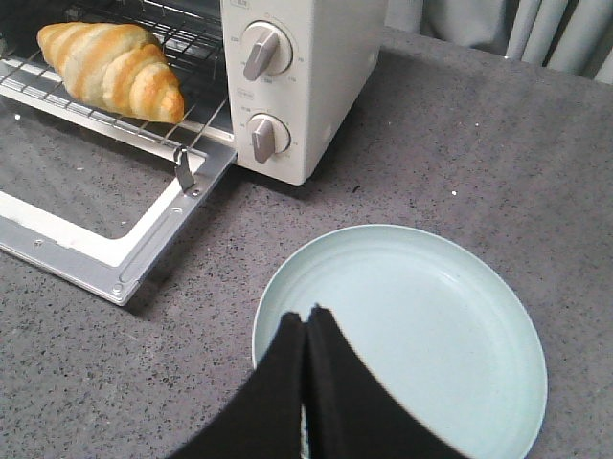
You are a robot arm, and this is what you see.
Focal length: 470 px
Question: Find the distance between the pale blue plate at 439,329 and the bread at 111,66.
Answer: ~31.2 centimetres

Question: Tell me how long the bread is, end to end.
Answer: ~10.4 centimetres

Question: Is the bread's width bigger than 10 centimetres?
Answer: No

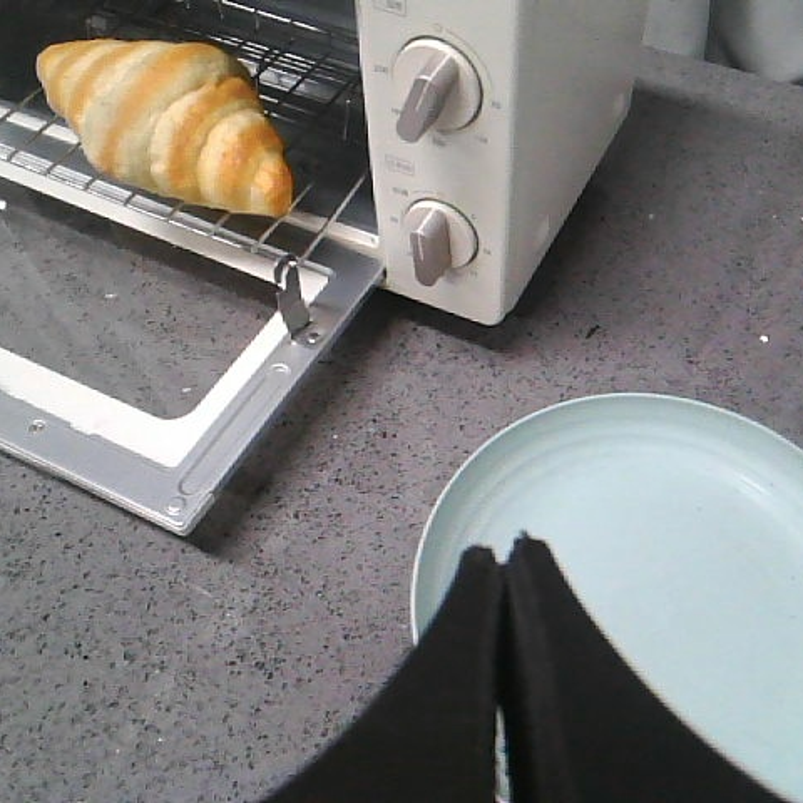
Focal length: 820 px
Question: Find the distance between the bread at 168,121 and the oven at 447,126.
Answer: ~12.6 centimetres

